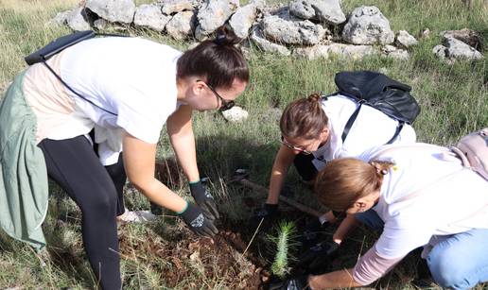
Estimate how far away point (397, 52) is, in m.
5.551
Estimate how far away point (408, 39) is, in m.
5.707
